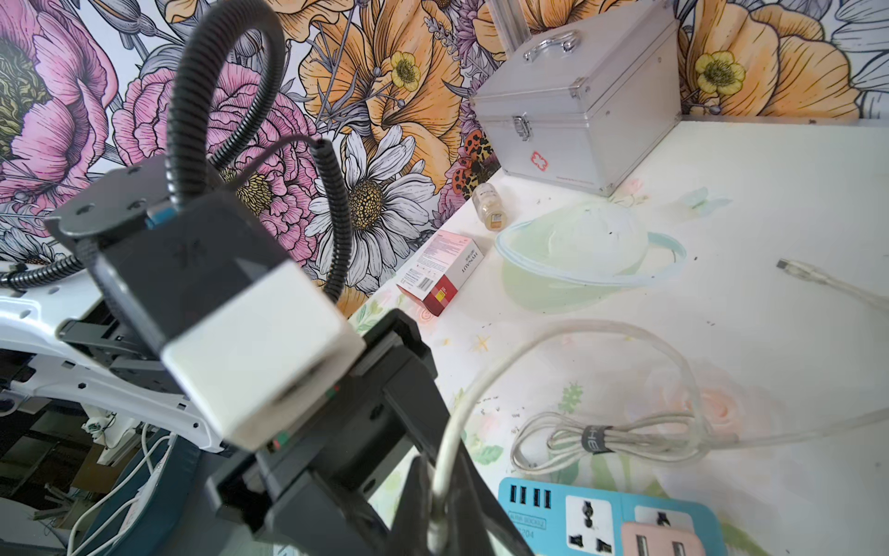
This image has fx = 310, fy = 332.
claw alignment to the blue power strip	Right: 108 mm, down: 183 mm.
the box at 449,257 depth from viewpoint	524 mm.
fingertip-to-box at 449,257 lateral offset	Right: 17 mm.
